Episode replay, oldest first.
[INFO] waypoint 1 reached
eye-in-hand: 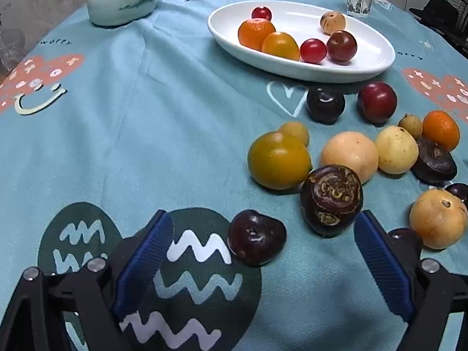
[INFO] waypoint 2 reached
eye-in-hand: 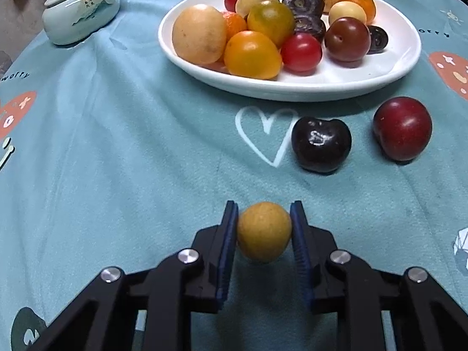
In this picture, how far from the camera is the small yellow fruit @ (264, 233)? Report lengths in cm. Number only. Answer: 10.2
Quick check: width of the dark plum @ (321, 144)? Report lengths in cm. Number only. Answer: 3.5
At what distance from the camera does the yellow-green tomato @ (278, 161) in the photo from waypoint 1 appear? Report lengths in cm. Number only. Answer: 15.4
